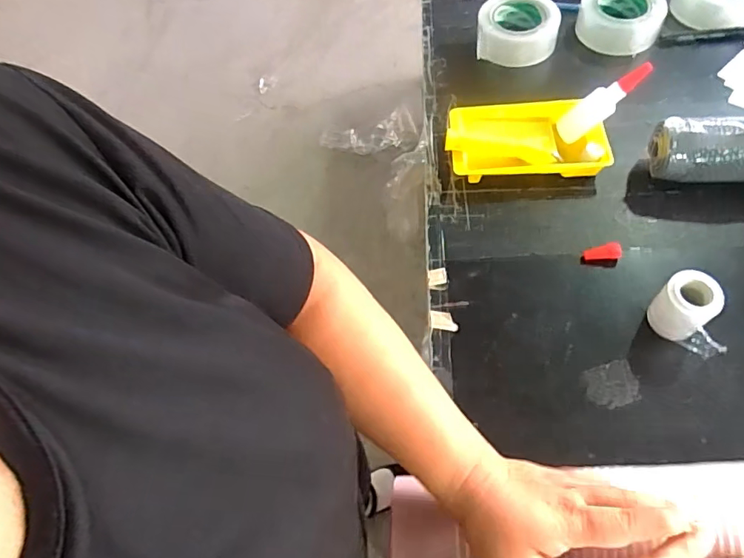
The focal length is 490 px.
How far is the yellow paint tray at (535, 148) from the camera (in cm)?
66.8
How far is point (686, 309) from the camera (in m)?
0.490
